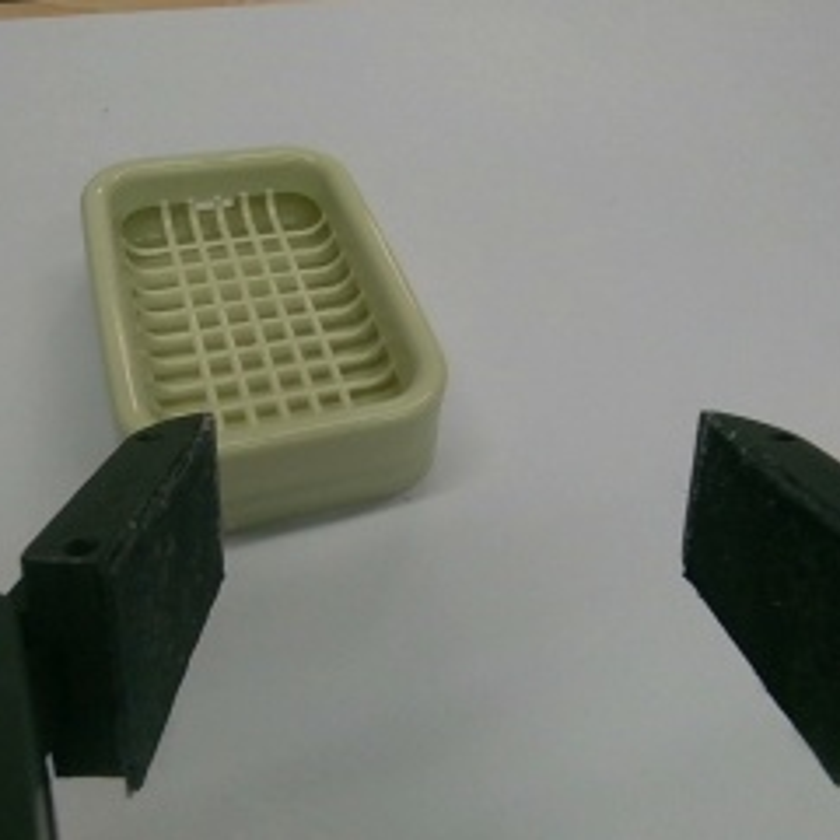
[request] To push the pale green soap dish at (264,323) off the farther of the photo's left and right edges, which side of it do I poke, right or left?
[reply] left
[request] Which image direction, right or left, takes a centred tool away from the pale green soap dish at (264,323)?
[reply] right
